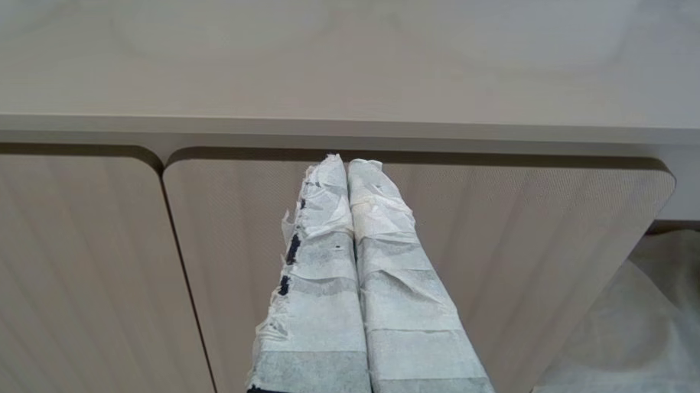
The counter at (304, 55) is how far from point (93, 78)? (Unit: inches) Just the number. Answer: 6.9
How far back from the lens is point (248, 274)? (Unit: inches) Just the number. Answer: 18.4
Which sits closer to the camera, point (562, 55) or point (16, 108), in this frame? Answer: point (16, 108)
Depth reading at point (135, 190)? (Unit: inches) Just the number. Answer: 15.3
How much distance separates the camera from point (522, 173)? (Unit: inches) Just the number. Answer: 15.7
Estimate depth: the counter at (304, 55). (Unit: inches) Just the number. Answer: 16.9
